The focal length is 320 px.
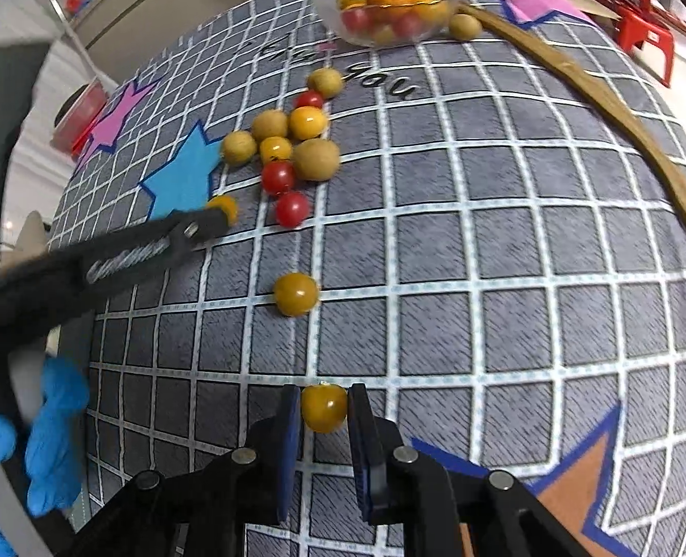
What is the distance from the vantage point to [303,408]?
0.118m

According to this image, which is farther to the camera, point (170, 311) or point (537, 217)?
point (170, 311)

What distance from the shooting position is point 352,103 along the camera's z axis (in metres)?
0.204

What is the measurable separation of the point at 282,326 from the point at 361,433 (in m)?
0.093

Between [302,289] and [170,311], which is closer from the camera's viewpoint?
[302,289]

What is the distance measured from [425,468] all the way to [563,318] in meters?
0.107

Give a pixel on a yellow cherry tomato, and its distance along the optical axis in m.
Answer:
(325,408), 0.115 m

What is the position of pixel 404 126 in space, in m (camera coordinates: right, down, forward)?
(0.040, -0.097, 0.184)

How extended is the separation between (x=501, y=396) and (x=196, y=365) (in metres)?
0.169

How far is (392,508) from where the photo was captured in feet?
0.187

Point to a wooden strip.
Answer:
(661, 169)

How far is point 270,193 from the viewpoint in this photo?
186 millimetres

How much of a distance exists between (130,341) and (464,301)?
22.9 cm

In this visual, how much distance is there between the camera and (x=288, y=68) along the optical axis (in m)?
0.245

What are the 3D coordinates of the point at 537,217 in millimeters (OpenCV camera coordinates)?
(101, -34, 141)

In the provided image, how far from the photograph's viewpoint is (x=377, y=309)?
0.152 m

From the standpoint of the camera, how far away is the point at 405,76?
19.7 centimetres

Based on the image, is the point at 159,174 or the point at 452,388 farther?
the point at 159,174

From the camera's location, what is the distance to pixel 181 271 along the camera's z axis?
20.1cm
